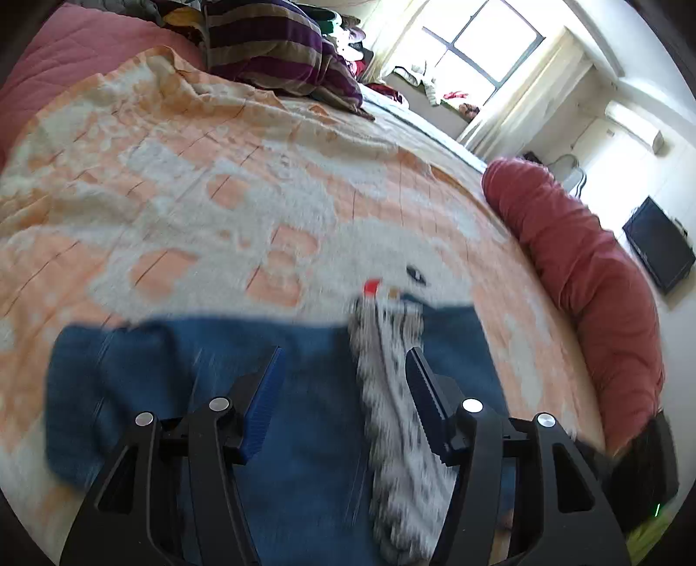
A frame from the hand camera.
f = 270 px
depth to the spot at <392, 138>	69.1 cm
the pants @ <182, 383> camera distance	10.2 cm
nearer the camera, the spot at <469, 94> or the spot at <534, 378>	the spot at <534, 378>
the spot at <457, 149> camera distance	122.6 cm
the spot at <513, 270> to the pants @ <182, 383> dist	66.0 cm
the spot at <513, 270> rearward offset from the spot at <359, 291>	28.4 cm
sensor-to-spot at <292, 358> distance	17.1 cm
